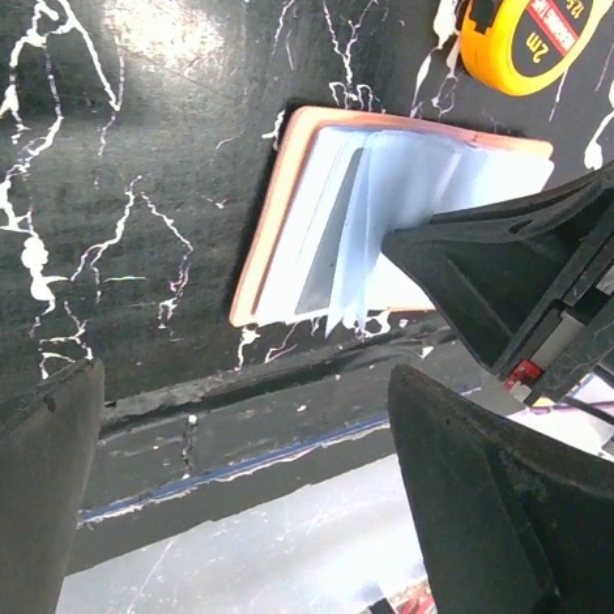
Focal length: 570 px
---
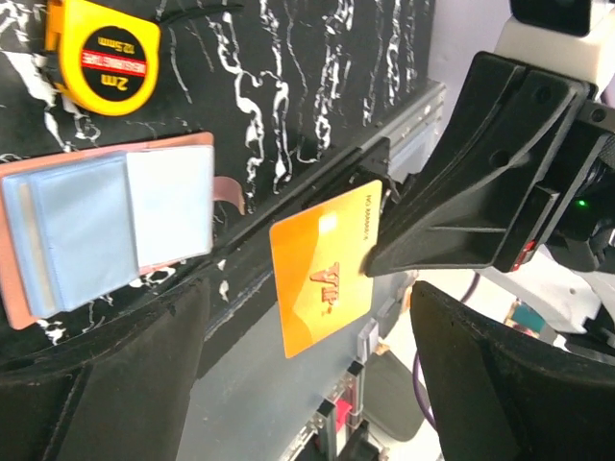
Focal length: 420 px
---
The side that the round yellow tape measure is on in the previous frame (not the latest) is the right.
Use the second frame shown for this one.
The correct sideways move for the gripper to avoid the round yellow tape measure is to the right.
